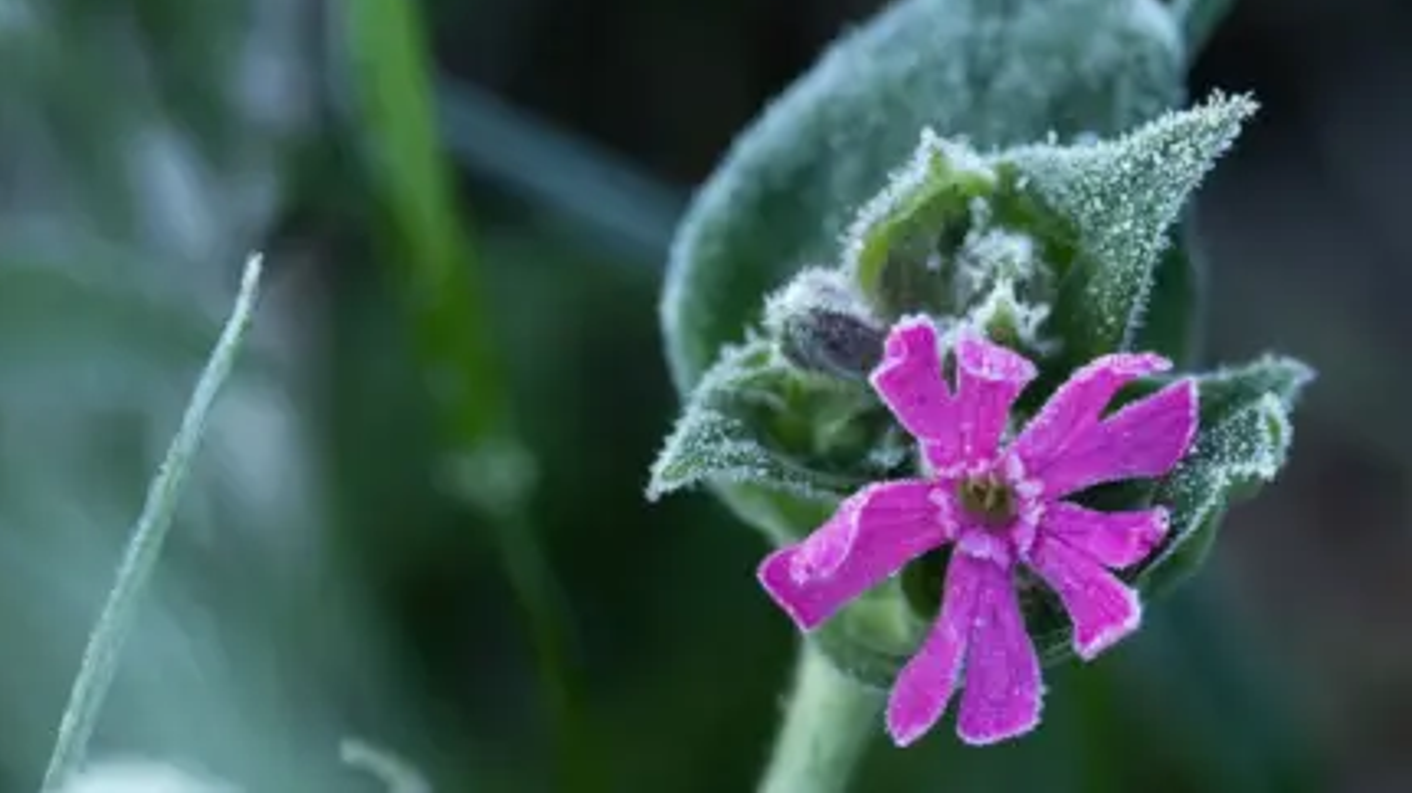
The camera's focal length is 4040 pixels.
is the green leaf at pixel (1194, 483) thinner than 2 cm across
Reply YES or NO. YES
Before I do anything, I need to know how wide the frosted leaf at pixel (1125, 214) is. 0.9 cm
Say the depth of the green leaf at pixel (1194, 483). 20.1 cm
Find the depth of the frosted leaf at pixel (1125, 214). 20.4 cm
